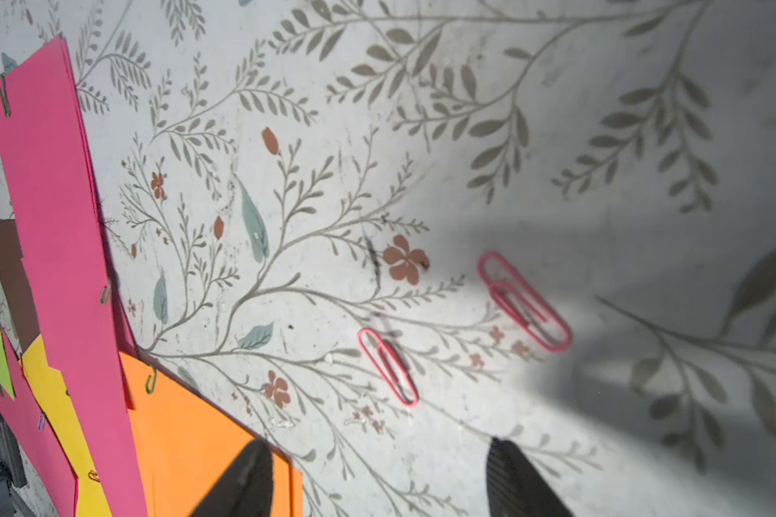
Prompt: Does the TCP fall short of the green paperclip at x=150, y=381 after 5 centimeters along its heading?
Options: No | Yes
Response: Yes

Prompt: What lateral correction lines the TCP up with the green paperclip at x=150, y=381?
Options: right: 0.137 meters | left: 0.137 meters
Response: left: 0.137 meters

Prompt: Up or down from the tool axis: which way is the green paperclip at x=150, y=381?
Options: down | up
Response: down

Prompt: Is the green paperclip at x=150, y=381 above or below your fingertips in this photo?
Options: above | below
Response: above

